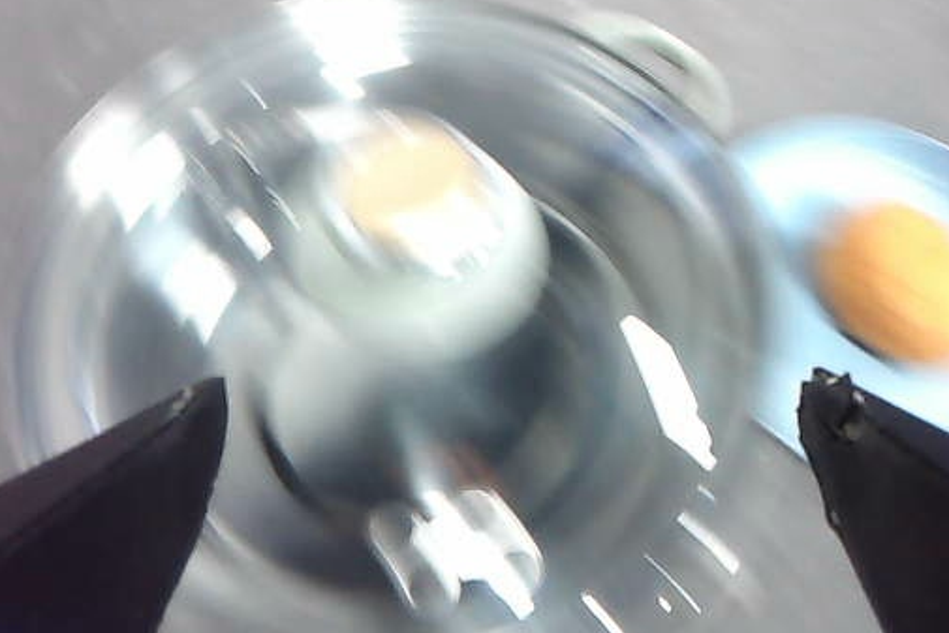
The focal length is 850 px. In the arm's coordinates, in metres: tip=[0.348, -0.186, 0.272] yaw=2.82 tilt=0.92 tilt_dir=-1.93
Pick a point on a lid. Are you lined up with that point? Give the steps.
Lid: at (401, 322)
Going straight down, the gripper lands at: (490, 630)
Error right in the image ≈ -0.028 m
Error up in the image ≈ 0.059 m
Image right, in the arm's axes = (cos(yaw), sin(yaw)) = (cos(2.82), sin(2.82)) = (-0.949, 0.316)
Image up, in the arm's axes = (-sin(yaw), cos(yaw)) = (-0.316, -0.949)
Move = error right × image right + error up × image up = -0.028 × (-0.949, 0.316) + 0.059 × (-0.316, -0.949) = (0.008, -0.065) m
New position = tip + move = (0.348, -0.186) + (0.008, -0.065) = (0.356, -0.251) m
Length of the move = √(0.008² + (-0.065)²) = 0.065 m
Lined up (within 0.02 m)? 0.065 ≥ 0.02, so no
